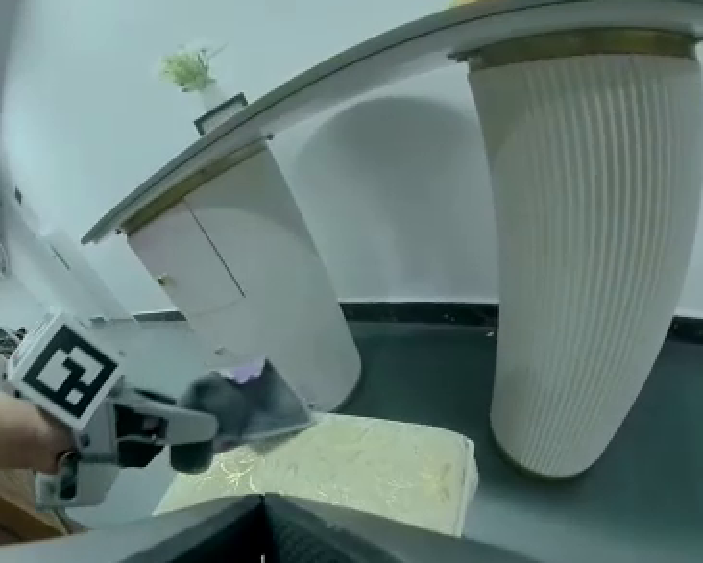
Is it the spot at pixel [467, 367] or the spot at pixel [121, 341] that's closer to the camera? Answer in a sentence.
The spot at pixel [467, 367] is closest.

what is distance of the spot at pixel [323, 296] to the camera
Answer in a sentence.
It's about 75.6 cm away.

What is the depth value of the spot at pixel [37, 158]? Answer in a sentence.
It's about 131.6 cm away.

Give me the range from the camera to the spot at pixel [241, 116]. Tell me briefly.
About 30.2 cm.

